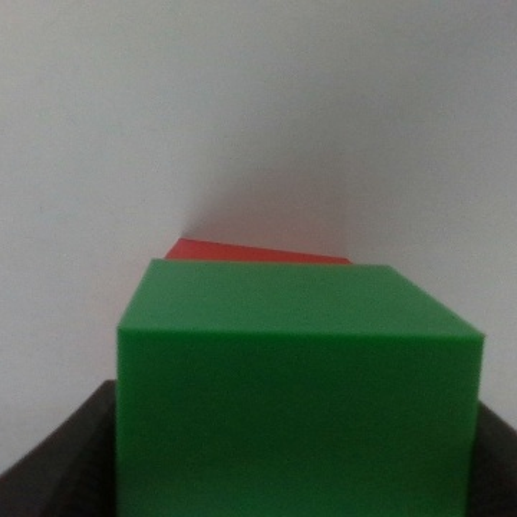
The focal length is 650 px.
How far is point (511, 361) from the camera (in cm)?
19.7
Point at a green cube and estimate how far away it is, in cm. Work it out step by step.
Location: (300, 366)
Endpoints: (118, 388), (477, 388)
Apparent span = 477 - 118 = 359 px
Actual span ~ 5.3 cm
Distance = focal length * actual span / apparent span = 650 * 5.3 / 359 = 9.6 cm
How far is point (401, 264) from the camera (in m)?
0.19
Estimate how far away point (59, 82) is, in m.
0.18
